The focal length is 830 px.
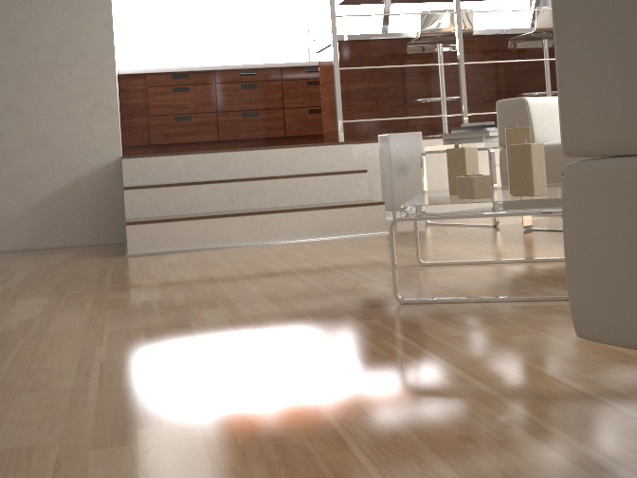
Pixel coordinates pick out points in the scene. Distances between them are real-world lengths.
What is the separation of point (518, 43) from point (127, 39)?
12.4ft

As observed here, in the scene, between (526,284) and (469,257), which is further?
(469,257)

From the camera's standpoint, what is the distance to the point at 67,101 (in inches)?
169

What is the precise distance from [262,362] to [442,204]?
0.71 m

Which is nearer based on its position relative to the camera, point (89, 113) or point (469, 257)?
point (469, 257)

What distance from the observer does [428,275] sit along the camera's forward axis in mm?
2599

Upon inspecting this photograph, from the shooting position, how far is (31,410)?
4.66ft

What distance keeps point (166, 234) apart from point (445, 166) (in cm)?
182

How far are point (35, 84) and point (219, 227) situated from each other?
4.44ft

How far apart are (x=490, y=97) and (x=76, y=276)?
397 centimetres

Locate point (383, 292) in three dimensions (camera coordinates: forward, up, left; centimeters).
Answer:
(235, -15, -18)

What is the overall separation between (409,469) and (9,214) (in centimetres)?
365

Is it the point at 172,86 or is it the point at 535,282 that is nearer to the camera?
the point at 535,282

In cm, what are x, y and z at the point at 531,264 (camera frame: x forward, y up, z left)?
(270, -8, -68)

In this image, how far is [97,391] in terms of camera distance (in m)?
1.51

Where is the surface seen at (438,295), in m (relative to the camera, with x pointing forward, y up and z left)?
(2.25, -0.15, -0.32)

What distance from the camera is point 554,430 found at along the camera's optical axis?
46.4 inches

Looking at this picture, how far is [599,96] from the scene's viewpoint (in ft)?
2.70

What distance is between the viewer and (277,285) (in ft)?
8.47

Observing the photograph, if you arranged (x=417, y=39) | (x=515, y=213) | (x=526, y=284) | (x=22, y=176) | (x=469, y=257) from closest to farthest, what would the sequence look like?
(x=515, y=213) → (x=526, y=284) → (x=469, y=257) → (x=22, y=176) → (x=417, y=39)

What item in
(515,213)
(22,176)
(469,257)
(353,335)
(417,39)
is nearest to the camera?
(353,335)

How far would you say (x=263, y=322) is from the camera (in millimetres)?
2029

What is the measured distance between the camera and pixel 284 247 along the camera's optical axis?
12.0ft
